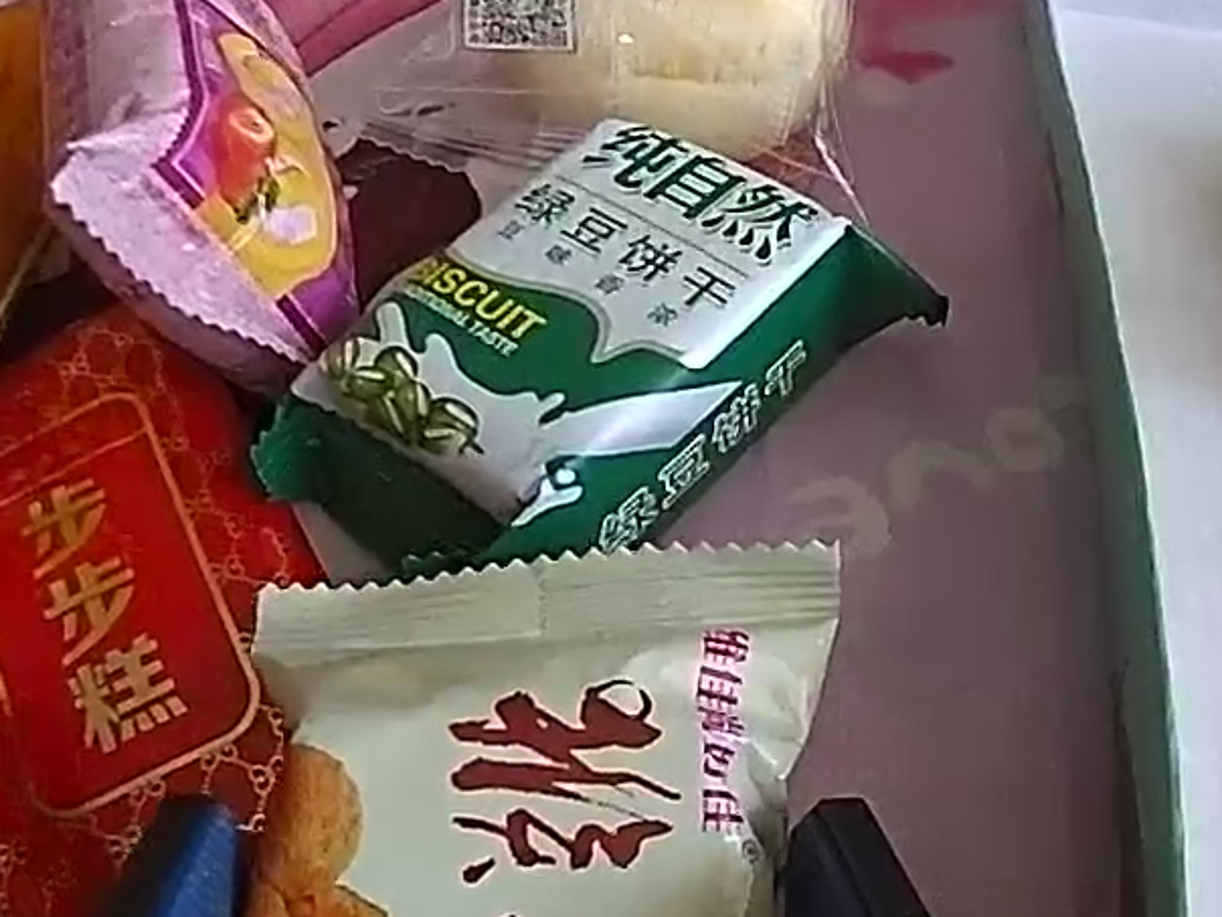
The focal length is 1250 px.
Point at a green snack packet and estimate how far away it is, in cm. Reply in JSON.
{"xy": [551, 385], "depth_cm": 14.5}
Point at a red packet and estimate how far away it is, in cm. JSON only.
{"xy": [100, 531], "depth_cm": 16.1}
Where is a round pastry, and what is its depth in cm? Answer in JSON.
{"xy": [707, 1], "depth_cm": 17.7}
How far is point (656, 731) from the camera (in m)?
0.11
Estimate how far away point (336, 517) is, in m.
0.17
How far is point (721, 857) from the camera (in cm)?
10.7
